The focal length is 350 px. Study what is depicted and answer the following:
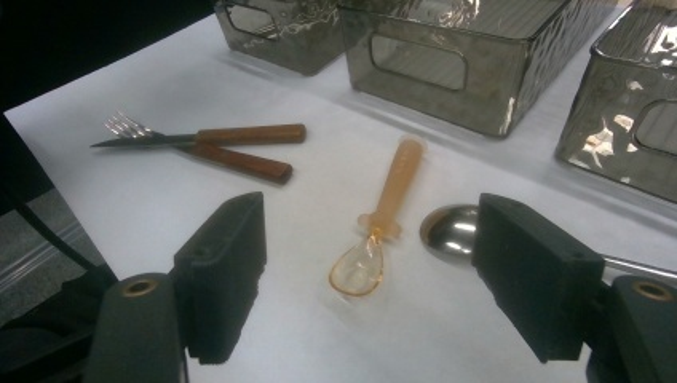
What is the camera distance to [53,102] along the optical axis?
0.41 metres

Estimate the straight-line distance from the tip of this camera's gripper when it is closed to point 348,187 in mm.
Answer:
136

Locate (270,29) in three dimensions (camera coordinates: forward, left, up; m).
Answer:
(0.351, 0.068, 0.165)

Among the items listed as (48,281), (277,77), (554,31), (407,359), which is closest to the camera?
(407,359)

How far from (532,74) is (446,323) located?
17.3 cm

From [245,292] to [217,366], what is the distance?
12.3 cm

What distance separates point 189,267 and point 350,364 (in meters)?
0.13

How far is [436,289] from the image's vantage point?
7.41 inches

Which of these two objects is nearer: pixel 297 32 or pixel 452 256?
pixel 452 256

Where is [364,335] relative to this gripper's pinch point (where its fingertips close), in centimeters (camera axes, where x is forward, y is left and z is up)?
(6.6, -0.5, -6.8)

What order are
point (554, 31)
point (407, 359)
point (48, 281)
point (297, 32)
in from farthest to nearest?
point (48, 281) → point (297, 32) → point (554, 31) → point (407, 359)

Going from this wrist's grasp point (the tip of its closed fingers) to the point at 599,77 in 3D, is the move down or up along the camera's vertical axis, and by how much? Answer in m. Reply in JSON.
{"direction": "up", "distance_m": 0.068}

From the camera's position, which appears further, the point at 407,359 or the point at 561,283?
the point at 407,359

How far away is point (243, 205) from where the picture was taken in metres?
0.09

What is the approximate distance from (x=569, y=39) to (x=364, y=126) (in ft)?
0.55

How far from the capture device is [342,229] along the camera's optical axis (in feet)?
0.74

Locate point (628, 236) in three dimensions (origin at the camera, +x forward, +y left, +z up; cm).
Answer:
(19.1, -16.1, -2.5)

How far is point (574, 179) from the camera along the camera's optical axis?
0.729 feet

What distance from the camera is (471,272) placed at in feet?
0.63

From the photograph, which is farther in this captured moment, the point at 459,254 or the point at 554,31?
the point at 554,31

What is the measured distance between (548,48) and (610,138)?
74mm

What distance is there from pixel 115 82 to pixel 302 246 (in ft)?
1.19

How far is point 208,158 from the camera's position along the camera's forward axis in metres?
0.28

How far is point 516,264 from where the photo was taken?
79 mm

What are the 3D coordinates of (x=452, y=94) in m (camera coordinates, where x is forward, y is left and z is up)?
(0.253, -0.083, 0.071)

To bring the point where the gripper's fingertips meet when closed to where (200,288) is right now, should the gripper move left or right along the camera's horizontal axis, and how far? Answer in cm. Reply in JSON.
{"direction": "left", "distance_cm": 3.5}

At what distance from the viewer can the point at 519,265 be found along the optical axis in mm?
77
